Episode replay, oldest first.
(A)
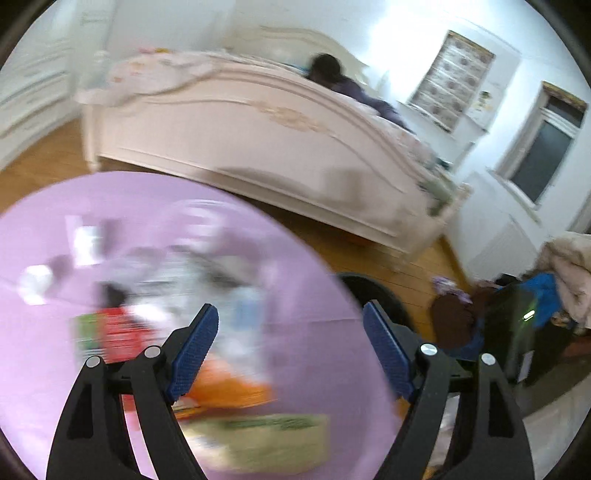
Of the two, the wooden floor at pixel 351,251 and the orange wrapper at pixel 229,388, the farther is the wooden floor.
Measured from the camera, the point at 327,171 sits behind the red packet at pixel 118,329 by 80.1 cm.
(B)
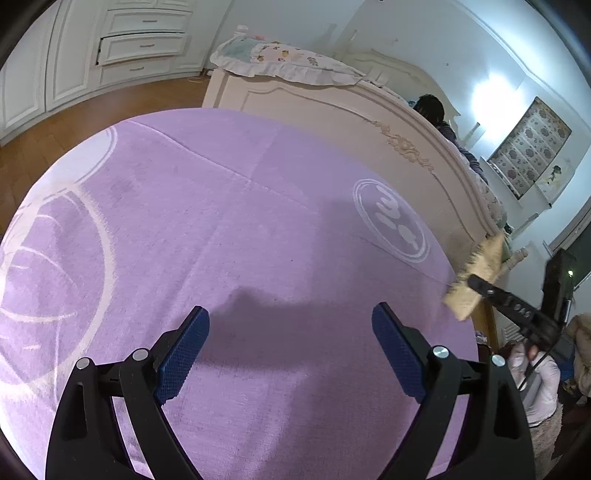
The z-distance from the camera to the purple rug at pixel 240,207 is 19.2 cm.
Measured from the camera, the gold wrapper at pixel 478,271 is 20.6 cm away.
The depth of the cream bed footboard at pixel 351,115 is 81.9 cm.
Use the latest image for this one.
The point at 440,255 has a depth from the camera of 32.2 cm.
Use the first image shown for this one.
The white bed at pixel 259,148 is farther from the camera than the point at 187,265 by 63.9 cm.
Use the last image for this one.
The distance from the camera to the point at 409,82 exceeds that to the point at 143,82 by 62.9 cm.
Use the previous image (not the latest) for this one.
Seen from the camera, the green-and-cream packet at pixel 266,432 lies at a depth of 12.5 cm.
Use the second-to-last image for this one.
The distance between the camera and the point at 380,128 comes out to 74.6 cm.
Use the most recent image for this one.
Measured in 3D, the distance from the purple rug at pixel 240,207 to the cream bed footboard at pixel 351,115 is 86.9 cm.
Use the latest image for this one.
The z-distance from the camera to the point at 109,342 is 8.9 cm.
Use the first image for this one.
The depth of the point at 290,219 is 126.4 cm.
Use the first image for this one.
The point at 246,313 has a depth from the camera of 20.7 cm.
